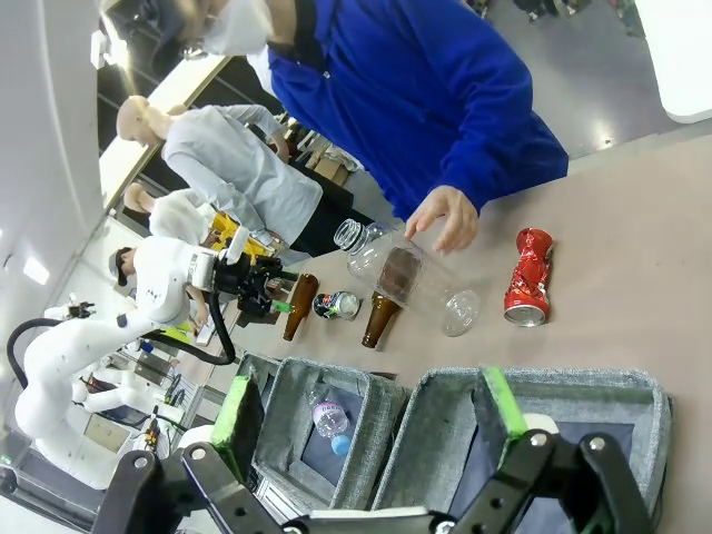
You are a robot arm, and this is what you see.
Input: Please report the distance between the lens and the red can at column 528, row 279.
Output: 0.46 metres
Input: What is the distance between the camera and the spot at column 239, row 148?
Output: 1.38 metres
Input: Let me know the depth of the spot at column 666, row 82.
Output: 0.44 metres
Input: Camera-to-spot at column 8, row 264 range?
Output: 2.84 metres
